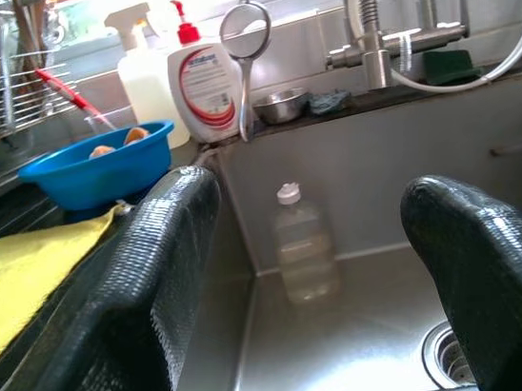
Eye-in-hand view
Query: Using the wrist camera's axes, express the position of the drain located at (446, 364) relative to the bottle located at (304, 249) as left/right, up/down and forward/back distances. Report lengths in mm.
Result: 144mm to the right; 95mm down; 111mm back
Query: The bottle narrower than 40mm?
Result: No
